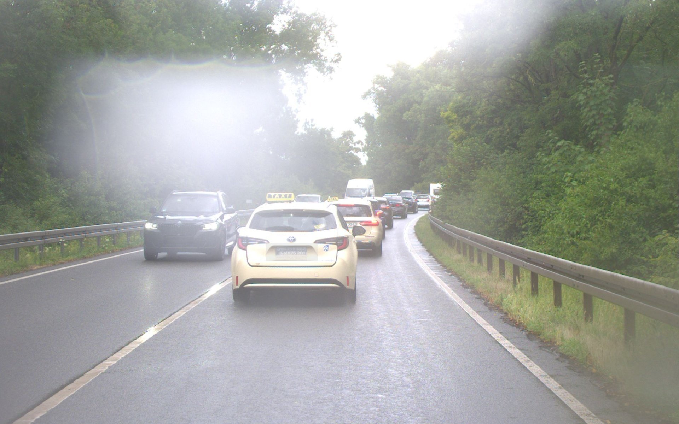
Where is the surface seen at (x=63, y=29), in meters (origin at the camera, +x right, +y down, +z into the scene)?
(-8.20, -5.30, 36.31)

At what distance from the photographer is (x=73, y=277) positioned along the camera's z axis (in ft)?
73.7

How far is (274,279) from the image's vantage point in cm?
1606

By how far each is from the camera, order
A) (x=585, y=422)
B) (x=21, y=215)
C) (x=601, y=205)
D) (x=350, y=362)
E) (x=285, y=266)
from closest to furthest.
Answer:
1. (x=585, y=422)
2. (x=350, y=362)
3. (x=285, y=266)
4. (x=601, y=205)
5. (x=21, y=215)

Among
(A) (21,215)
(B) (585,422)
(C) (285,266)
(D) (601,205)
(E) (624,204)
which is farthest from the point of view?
(A) (21,215)

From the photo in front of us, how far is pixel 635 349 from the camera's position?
11.4 m

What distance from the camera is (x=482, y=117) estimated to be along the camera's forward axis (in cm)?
5947

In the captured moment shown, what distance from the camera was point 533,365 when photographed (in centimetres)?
1114

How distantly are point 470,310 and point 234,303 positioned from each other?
323 cm

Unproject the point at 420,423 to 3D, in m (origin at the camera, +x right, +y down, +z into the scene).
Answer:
(0.56, 1.45, 8.19)

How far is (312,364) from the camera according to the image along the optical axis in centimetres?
1111

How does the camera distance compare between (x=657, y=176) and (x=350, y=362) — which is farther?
(x=657, y=176)

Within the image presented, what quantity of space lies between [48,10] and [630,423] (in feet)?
98.8

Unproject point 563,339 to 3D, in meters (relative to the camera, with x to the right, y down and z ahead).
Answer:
(2.31, 1.34, 12.37)

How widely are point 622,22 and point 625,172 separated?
16100 millimetres

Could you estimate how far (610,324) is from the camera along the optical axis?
1348 centimetres

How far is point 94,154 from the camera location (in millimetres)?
46742

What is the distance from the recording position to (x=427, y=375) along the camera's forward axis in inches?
410

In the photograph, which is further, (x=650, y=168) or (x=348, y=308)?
(x=650, y=168)

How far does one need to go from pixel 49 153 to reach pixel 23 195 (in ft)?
8.93

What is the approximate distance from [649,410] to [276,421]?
8.60 feet

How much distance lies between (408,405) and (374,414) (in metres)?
0.38

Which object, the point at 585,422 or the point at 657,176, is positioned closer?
the point at 585,422
